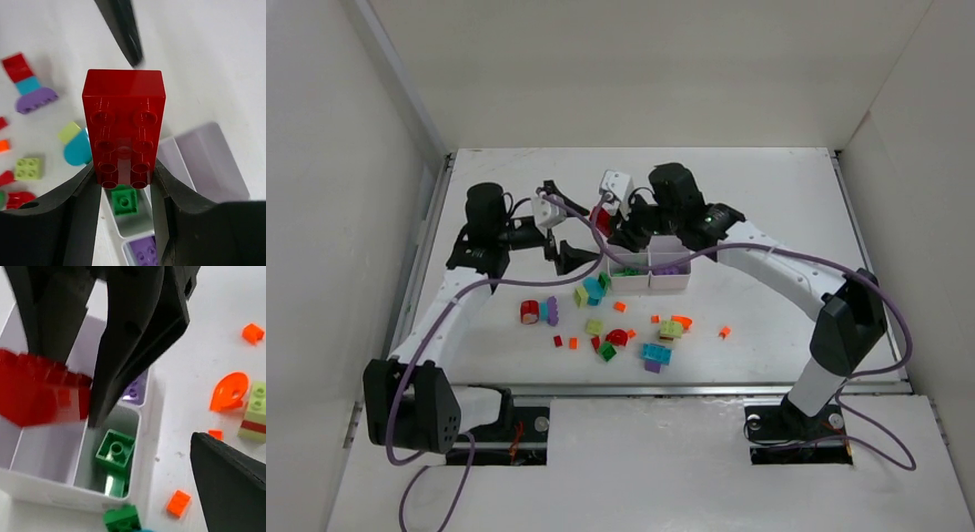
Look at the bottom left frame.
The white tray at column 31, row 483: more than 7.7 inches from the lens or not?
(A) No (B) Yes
B

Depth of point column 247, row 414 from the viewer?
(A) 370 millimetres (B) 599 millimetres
A

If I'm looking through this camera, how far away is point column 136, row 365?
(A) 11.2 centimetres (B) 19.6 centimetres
B

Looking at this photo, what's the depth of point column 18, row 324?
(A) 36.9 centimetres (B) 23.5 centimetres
A

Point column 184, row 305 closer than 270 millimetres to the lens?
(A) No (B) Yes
B

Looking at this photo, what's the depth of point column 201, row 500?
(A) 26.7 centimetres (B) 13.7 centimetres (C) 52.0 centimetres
B

